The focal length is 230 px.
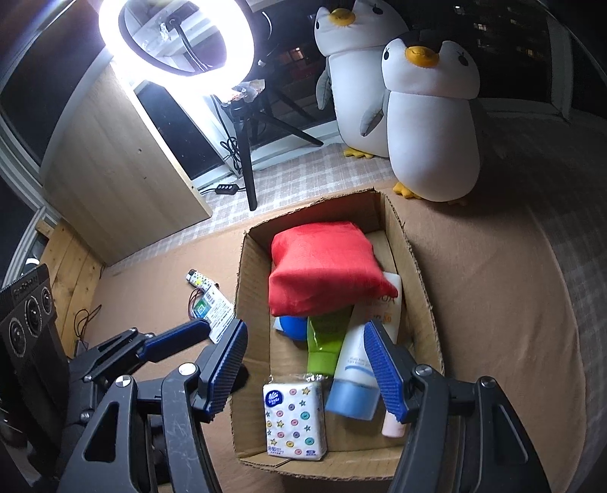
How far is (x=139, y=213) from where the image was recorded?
0.437 meters

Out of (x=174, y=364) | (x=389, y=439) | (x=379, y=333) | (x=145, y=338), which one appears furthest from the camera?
(x=174, y=364)

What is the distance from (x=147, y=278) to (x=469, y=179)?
617 millimetres

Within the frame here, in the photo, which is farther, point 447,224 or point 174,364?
point 174,364

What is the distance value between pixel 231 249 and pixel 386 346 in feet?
1.062

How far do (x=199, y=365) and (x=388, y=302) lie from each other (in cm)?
16.4

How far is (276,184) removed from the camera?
421 millimetres

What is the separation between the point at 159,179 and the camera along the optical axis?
0.378 m

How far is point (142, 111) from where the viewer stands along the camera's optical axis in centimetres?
28.0

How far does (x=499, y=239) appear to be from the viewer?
0.675 feet

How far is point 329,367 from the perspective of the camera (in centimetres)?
18.9

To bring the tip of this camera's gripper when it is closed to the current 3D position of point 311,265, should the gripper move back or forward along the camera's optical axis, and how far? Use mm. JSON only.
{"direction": "forward", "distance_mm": 53}

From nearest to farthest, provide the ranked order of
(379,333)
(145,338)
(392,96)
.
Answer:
(379,333)
(145,338)
(392,96)

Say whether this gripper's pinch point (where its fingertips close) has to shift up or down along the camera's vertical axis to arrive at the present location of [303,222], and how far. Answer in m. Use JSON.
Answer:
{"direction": "up", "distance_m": 0.080}

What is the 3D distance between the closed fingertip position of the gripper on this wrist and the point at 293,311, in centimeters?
5.4

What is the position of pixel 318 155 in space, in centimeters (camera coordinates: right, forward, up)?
(2.5, 42.4, 20.4)

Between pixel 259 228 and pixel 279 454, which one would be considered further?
pixel 259 228

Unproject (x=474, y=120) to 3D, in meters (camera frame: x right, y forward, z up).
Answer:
(0.180, 0.165, 0.148)

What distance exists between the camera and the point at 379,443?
0.512ft

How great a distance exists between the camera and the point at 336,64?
24.9 centimetres

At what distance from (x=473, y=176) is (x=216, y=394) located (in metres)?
0.321

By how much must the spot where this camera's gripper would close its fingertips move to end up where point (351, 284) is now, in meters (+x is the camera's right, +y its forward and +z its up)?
(0.034, 0.049, 0.017)

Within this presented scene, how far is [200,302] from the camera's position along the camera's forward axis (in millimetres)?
317

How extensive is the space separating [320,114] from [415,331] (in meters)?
0.434

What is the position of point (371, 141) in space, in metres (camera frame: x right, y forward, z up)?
(0.103, 0.319, 0.183)

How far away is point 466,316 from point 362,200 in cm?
16.8

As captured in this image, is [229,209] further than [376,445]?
Yes
